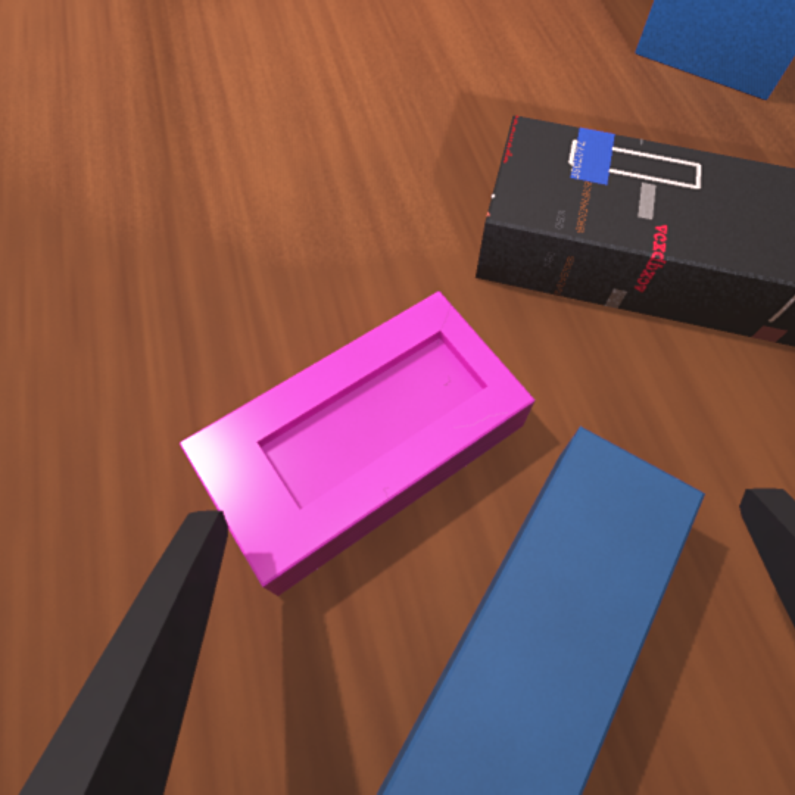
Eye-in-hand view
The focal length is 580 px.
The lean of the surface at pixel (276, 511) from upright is 90°.
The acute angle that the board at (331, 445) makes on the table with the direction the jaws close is 34°.
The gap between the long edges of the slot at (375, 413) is 2.1 centimeters.
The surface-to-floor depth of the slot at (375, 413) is 0.4 centimeters.
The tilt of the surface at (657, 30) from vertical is 0°.
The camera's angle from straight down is 25°.
